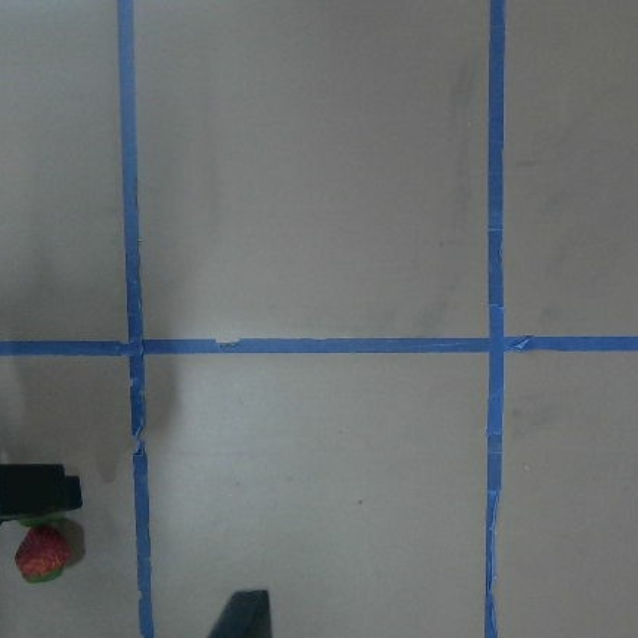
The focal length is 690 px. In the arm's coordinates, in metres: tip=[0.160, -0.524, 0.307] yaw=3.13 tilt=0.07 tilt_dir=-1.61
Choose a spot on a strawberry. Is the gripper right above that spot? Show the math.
Strawberry: pixel (42, 557)
Spot straight below the gripper: (445, 428)
Offset right in the image: about -0.268 m
Offset up in the image: about -0.078 m
Image right, in the arm's axes = (cos(yaw), sin(yaw)) = (cos(3.13), sin(3.13)) = (-1.000, 0.012)
Image up, in the arm's axes = (-sin(yaw), cos(yaw)) = (-0.012, -1.000)
Move = offset right * image right + offset up * image up = -0.268 * (-1.000, 0.012) + (-0.078) * (-0.012, -1.000) = (0.269, 0.075) m
Target = tip + move = (0.160, -0.524) + (0.269, 0.075) = (0.429, -0.449) m
Length of the move = sqrt(0.269^2 + 0.075^2) = 0.279 m
Lined up (within 0.02 m)? 0.279 >= 0.02, so no
